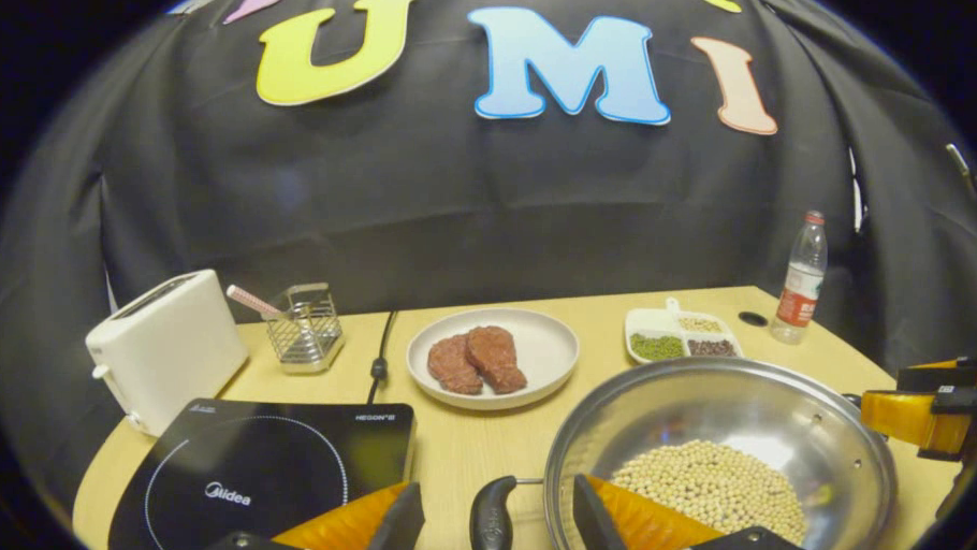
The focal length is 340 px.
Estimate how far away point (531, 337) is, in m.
0.47
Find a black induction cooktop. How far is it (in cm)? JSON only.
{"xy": [254, 465], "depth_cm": 20.2}
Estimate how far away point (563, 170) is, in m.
0.52
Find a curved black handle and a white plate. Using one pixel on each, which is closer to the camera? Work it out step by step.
Curved black handle: at (493, 530), depth ≈ 14.6 cm
White plate: at (545, 338), depth ≈ 45.8 cm
Compare the depths: 14.6 < 45.8
Closer to the camera: curved black handle
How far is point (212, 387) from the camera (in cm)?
33.5
